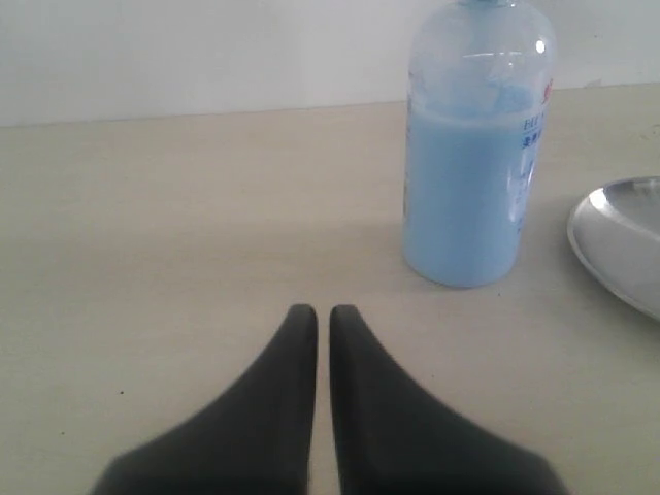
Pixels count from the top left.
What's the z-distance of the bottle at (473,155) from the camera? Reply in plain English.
Its depth is about 29.7cm.
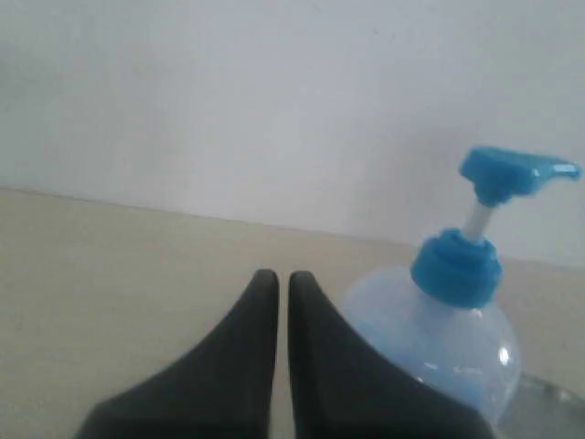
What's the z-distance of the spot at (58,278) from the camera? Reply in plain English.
Its depth is about 44.5cm.
